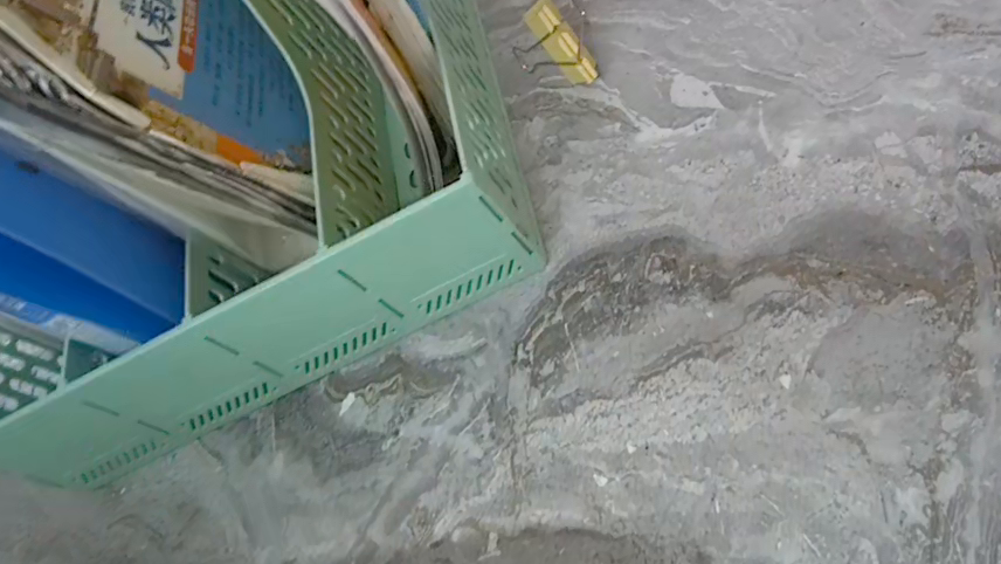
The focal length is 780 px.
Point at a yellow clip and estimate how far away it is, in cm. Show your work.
Pixel: (543, 16)
Edges: (533, 6), (590, 82)
Apparent size = √((590 - 533)² + (82 - 6)²) = 95 px
Physical size ≈ 5.4 cm
Distance = focal length × physical size / apparent size = 780 × 5.4 / 95 = 44.3 cm
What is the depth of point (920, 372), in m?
0.334
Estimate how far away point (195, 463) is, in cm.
46.0
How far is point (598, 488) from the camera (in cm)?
36.3
